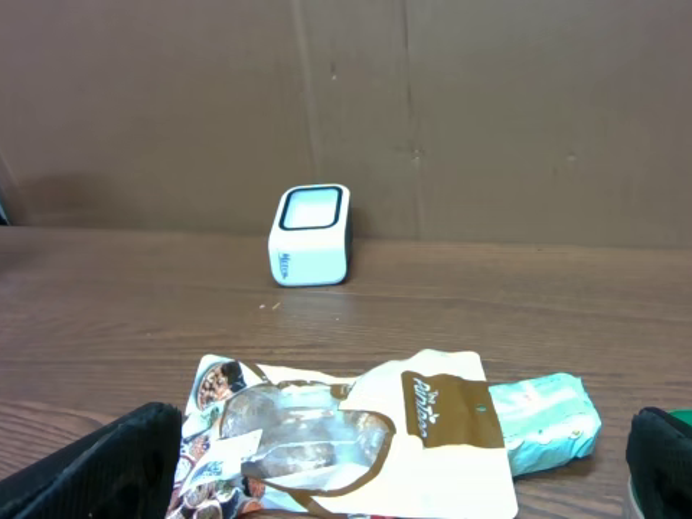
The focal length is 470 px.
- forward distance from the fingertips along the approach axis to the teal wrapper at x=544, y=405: 6.8 inches.
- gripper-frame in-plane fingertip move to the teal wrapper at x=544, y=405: 3.6 inches right and 5.9 inches down.
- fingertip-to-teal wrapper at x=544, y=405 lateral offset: 3.6 inches right.
